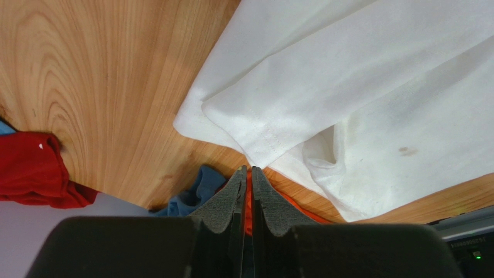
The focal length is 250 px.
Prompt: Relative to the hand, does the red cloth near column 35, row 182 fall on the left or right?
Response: left

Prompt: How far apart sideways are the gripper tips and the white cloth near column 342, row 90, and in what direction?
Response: 57 millimetres to the right

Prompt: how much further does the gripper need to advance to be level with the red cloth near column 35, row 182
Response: 70 millimetres

